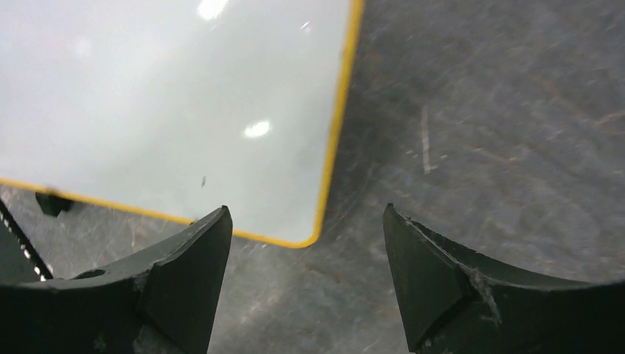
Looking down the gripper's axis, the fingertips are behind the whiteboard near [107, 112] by 4in.
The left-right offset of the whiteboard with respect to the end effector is 5in left.
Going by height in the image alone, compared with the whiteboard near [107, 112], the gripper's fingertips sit lower.
